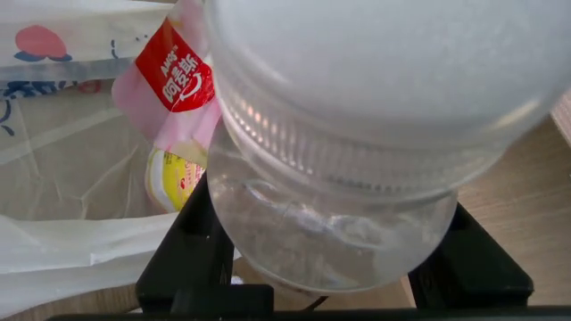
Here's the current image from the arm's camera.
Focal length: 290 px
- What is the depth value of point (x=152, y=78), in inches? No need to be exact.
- Depth: 4 inches.
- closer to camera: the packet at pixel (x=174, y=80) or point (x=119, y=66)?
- Going with the packet at pixel (x=174, y=80).
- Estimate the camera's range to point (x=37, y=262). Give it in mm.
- The camera is 122 millimeters from point (x=37, y=262).
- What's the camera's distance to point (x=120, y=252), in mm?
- Depth: 136 millimeters.
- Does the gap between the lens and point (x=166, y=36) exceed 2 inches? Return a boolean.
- True
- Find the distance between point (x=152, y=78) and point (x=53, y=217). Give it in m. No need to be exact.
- I get 0.16 meters.
